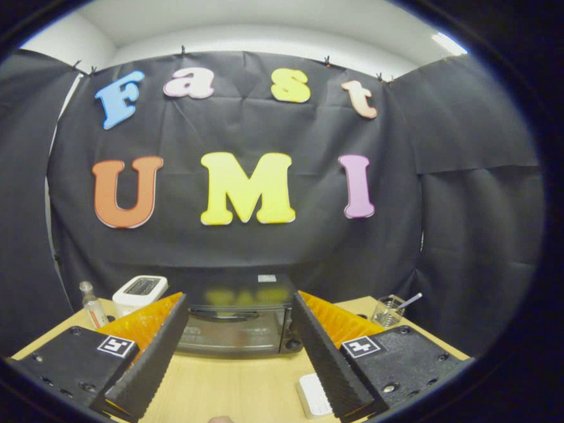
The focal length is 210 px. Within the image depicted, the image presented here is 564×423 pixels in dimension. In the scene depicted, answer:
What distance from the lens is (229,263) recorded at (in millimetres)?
702

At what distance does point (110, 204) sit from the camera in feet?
1.887

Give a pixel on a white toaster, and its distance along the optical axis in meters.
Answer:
(140,292), 0.418 meters

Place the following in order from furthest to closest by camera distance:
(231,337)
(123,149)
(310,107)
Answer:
(310,107) > (123,149) > (231,337)

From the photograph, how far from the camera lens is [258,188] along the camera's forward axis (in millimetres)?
759

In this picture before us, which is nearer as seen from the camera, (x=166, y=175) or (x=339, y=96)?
(x=166, y=175)

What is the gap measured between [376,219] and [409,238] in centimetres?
26.3

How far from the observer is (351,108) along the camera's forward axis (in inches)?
34.66

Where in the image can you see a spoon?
[412,300]

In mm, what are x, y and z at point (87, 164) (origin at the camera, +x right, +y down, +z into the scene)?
(-782, -236, 536)

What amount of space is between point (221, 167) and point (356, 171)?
0.562 m

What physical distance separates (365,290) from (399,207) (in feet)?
1.561

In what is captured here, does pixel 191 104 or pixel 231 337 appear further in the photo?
pixel 191 104

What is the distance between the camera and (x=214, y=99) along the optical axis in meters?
0.714

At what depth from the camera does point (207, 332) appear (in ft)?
1.315

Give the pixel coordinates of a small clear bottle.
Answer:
[91, 306]

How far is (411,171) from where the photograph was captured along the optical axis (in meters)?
0.916

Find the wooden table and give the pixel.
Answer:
(231, 384)

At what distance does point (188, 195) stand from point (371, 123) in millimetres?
959

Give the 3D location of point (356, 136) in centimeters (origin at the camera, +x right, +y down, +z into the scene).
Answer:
(36.9, -40.0, 87.2)

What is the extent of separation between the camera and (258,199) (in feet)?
2.484

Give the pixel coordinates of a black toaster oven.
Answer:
(237,318)
